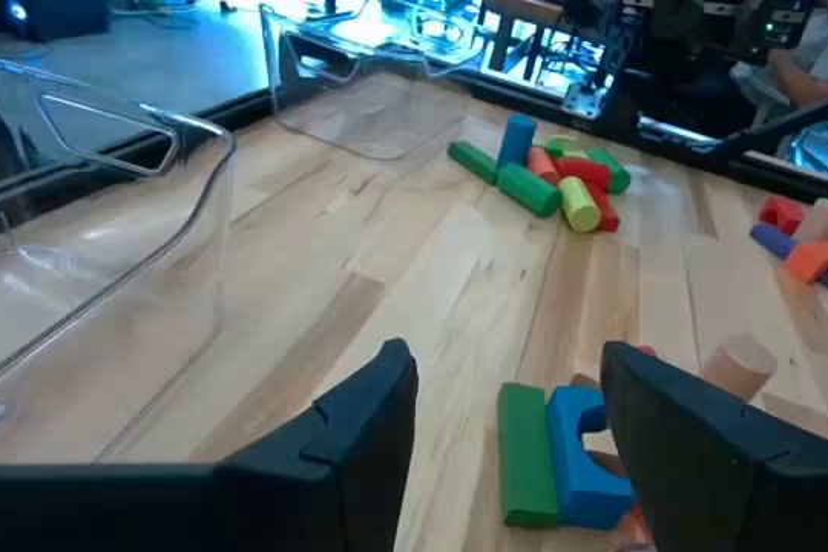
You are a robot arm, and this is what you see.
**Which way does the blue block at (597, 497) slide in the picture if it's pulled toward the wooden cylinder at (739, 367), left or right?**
Right.

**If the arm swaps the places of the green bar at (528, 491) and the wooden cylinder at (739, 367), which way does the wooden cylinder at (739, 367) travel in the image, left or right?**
Left.

